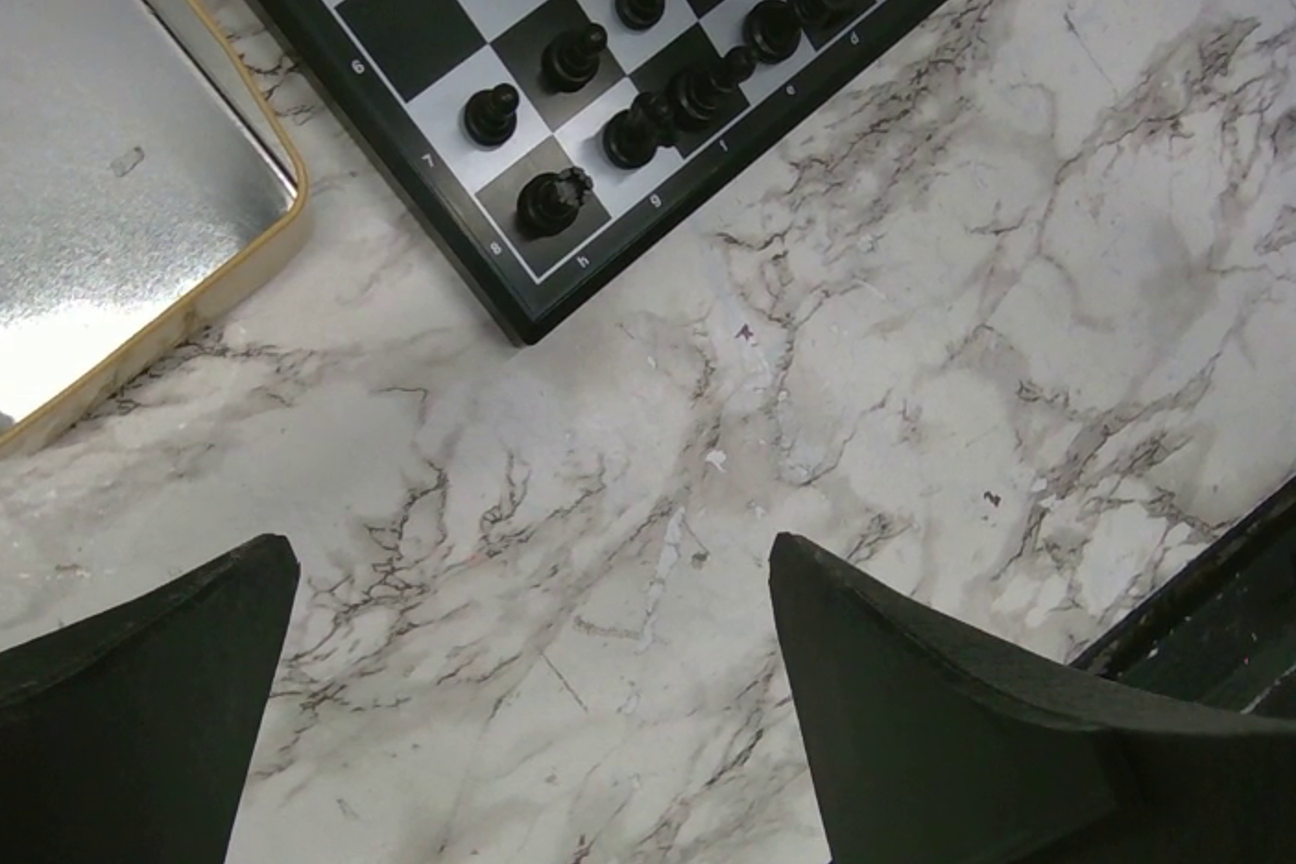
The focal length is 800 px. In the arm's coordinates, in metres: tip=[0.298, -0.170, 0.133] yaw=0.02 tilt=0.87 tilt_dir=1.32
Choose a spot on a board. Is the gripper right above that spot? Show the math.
Board: at (396, 54)
Where the gripper would land: (436, 492)
Gap right in the picture ≈ -0.013 m
Gap up in the picture ≈ 0.129 m
Picture right, in the arm's axes = (cos(yaw), sin(yaw)) = (cos(0.02), sin(0.02)) = (1.000, 0.020)
Picture up, in the arm's axes = (-sin(yaw), cos(yaw)) = (-0.020, 1.000)
Move = gap right × picture right + gap up × picture up = -0.013 × (1.000, 0.020) + 0.129 × (-0.020, 1.000) = (-0.016, 0.129) m
Goal = tip + move = (0.298, -0.170) + (-0.016, 0.129) = (0.282, -0.041) m
Distance to move = √((-0.016)² + 0.129²) = 0.130 m
Lined up (within 0.02 m)? 0.130 ≥ 0.02, so no
